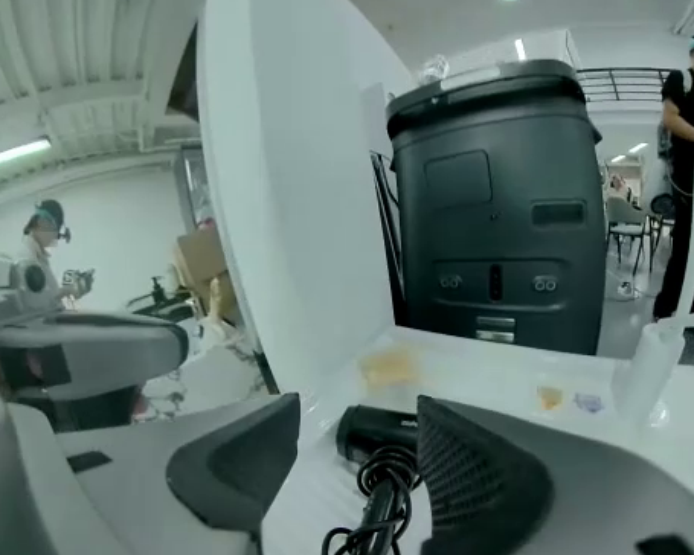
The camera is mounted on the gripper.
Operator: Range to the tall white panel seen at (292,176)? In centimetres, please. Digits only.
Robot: 32.4
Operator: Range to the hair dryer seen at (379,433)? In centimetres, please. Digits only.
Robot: 22.9
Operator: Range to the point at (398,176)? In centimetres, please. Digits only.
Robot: 61.5
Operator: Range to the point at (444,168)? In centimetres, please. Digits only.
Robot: 50.2
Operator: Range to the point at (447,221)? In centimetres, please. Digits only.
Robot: 53.8
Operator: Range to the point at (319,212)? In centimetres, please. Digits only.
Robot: 36.7
